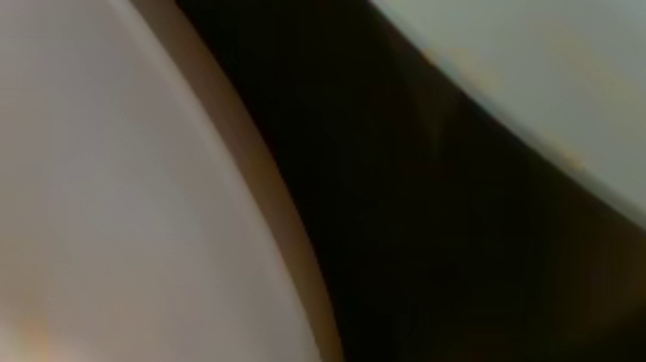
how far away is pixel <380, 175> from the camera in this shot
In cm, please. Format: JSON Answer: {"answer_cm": 8.9}
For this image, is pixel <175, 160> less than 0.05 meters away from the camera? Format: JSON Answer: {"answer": false}
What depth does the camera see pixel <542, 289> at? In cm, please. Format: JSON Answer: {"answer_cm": 8.6}
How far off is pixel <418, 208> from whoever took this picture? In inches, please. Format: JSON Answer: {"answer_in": 3.5}
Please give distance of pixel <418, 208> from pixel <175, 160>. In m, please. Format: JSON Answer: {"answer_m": 0.031}
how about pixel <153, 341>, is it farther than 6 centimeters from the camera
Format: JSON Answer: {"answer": true}
